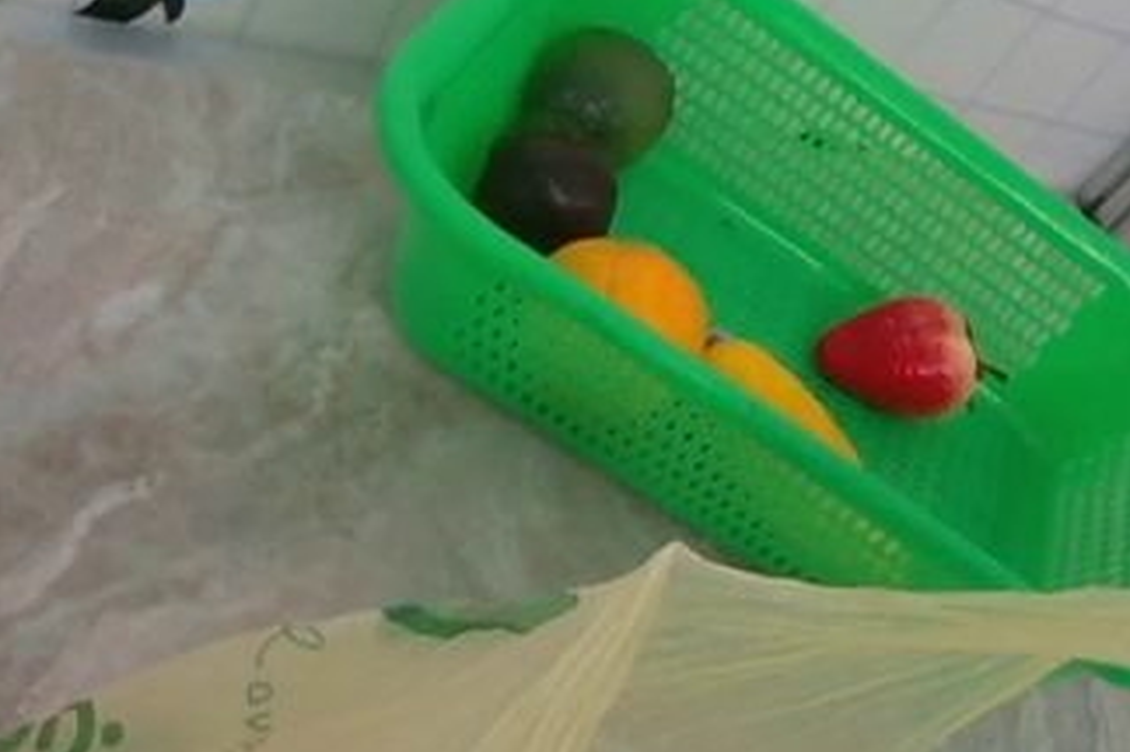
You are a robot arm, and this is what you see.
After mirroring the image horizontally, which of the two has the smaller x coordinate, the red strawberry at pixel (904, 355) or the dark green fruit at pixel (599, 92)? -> the red strawberry
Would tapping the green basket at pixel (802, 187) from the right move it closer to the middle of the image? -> yes
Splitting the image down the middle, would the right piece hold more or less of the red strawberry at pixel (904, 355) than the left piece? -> more
